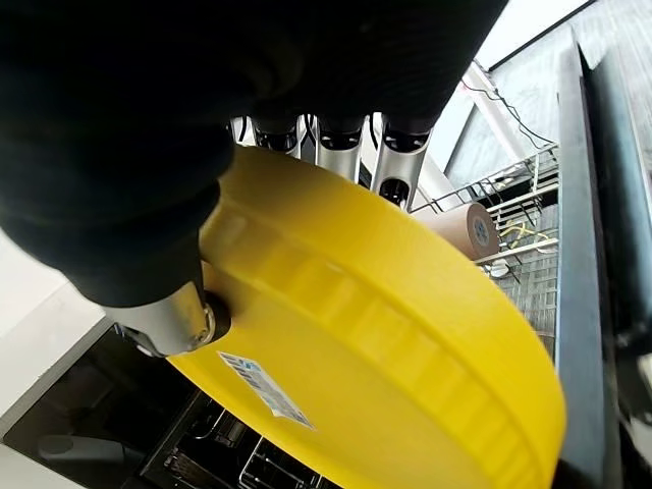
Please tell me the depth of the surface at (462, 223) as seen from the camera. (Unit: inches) 14.8
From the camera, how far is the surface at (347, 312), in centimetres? 8.2
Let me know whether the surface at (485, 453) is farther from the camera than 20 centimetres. No.
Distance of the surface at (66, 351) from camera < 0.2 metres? No.
